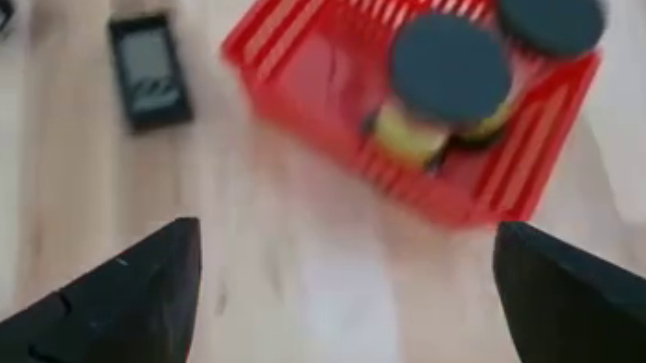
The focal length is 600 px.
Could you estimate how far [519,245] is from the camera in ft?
0.325

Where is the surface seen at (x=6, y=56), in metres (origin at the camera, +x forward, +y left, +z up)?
(0.307, 0.169, 0.067)

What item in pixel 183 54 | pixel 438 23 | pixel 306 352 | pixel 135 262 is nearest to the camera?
pixel 135 262

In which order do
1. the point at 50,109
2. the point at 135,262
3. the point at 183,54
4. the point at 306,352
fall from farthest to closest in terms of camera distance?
the point at 183,54
the point at 50,109
the point at 306,352
the point at 135,262

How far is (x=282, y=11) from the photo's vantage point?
30.1 cm

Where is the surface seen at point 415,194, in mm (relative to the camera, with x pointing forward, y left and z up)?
(284, -43, -6)

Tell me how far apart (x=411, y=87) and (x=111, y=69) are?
17.4cm

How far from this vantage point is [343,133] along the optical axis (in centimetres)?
26.8

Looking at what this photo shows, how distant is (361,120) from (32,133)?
0.560ft

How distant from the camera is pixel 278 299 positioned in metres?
0.286

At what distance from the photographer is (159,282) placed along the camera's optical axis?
0.269 feet

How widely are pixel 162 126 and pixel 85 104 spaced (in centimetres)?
4.3

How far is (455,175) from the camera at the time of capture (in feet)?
1.047

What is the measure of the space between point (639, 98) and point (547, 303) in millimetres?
315

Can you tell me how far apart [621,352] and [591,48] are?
0.623 ft

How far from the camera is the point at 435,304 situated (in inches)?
11.66

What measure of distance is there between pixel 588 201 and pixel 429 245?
0.094m

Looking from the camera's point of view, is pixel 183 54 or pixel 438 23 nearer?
pixel 438 23

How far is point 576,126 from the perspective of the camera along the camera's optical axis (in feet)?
1.131

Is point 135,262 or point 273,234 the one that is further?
point 273,234

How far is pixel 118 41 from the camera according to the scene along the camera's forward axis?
0.306 m

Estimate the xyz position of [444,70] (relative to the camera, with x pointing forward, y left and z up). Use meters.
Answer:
(0.226, -0.046, 0.042)

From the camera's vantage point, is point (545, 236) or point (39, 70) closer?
point (545, 236)
